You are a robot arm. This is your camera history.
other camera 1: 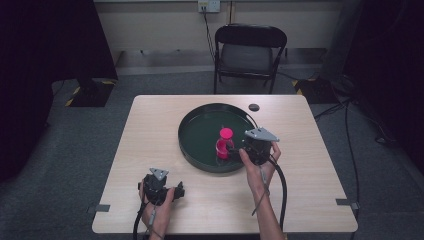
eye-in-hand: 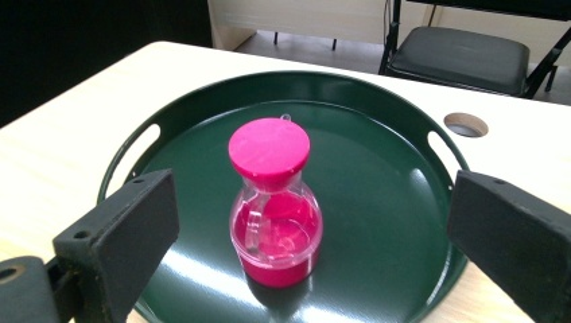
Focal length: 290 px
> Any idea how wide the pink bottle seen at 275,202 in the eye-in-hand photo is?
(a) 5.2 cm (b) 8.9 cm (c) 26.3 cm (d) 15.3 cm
a
